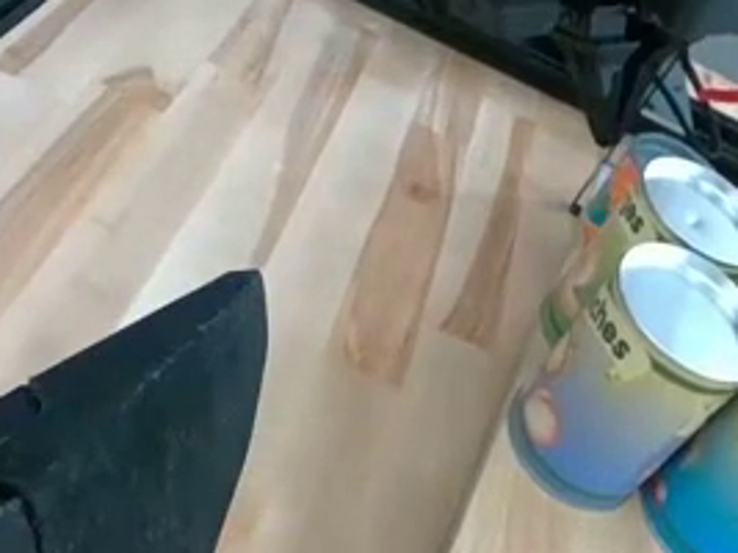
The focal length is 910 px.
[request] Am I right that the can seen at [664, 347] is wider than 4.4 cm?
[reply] Yes.
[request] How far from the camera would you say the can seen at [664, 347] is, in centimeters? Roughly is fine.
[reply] It's roughly 33 cm from the lens.
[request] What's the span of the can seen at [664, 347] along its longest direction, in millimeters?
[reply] 114 mm or so.
